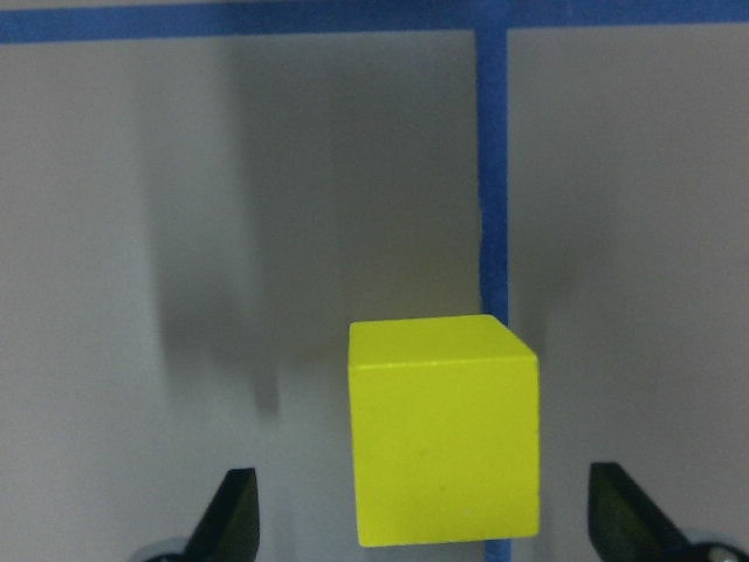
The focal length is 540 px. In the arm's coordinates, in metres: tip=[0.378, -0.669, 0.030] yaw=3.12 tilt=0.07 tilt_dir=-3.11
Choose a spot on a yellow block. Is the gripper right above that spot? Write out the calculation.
Yellow block: at (446, 433)
Going straight down, the gripper lands at: (419, 477)
Offset right in the picture ~ 0.006 m
Offset up in the picture ~ 0.019 m
Picture right, in the arm's axes = (cos(yaw), sin(yaw)) = (cos(3.12), sin(3.12)) = (-1.000, 0.022)
Picture up, in the arm's axes = (-sin(yaw), cos(yaw)) = (-0.022, -1.000)
Move = offset right * picture right + offset up * picture up = 0.006 * (-1.000, 0.022) + 0.019 * (-0.022, -1.000) = (-0.006, -0.019) m
New position = tip + move = (0.378, -0.669) + (-0.006, -0.019) = (0.372, -0.688) m
Length of the move = sqrt((-0.006)**2 + (-0.019)**2) = 0.01992 m
Lined up (within 0.02 m)? 0.01992 < 0.02, so yes
